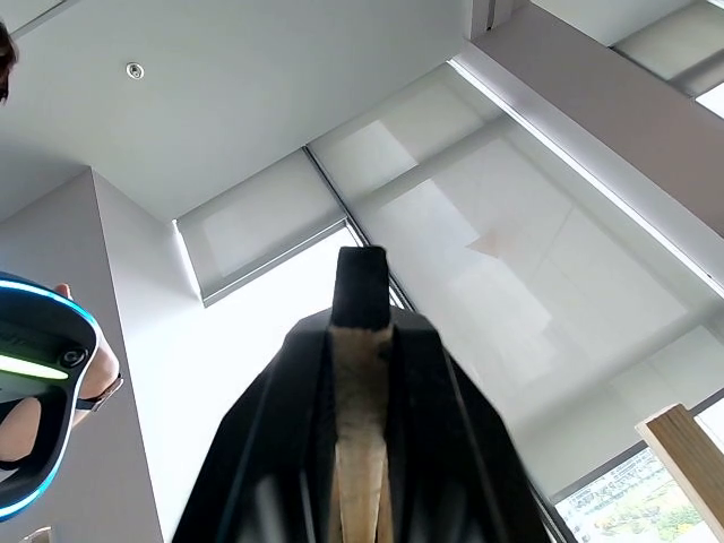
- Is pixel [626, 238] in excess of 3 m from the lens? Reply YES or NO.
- NO
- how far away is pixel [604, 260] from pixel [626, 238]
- That's roughly 0.15 m.
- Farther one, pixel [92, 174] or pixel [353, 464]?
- Pixel [92, 174] sits farther back.
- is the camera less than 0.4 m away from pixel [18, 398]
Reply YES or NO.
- YES
